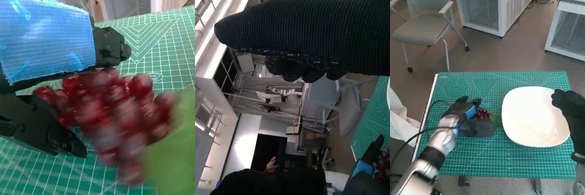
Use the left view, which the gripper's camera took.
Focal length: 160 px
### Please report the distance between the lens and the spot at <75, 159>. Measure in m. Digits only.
0.132

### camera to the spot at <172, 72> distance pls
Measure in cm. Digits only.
17.4

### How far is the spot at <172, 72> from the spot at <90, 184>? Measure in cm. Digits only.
14.0

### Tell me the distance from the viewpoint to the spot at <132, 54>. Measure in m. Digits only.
0.220

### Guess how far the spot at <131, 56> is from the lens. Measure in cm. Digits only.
21.6

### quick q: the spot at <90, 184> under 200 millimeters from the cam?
Yep.

